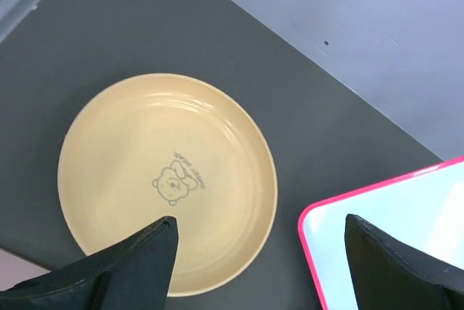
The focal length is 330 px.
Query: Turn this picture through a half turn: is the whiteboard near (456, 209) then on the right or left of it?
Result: left
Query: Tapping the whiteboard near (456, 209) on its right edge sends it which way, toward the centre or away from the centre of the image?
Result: toward the centre
